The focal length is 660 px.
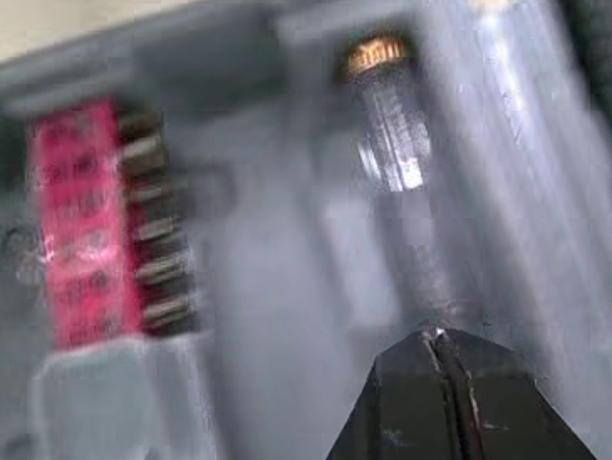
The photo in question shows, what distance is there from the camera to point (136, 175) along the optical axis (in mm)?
129

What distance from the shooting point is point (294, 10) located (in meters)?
0.125

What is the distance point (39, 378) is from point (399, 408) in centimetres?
7.2

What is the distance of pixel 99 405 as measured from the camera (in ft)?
0.369

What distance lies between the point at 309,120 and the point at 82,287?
5.1cm

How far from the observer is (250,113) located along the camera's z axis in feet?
0.425

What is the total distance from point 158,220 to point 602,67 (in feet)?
0.274

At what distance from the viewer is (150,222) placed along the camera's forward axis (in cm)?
12.6

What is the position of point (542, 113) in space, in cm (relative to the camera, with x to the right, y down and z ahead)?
(4.0, -2.0, 10.8)

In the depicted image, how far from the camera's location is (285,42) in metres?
0.124

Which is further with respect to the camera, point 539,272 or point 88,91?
point 88,91

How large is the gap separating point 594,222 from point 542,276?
0.041 ft

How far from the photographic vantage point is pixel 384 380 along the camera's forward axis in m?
0.077

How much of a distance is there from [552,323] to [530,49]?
1.93 inches

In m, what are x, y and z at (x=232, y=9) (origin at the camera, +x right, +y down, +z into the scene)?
(-0.013, -0.040, 0.127)

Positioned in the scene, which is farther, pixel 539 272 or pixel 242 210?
pixel 242 210

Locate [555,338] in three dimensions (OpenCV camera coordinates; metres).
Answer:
(0.038, 0.016, 0.095)

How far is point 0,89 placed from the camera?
5.28 inches

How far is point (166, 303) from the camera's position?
0.388 feet

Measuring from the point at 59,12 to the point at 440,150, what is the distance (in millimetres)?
97
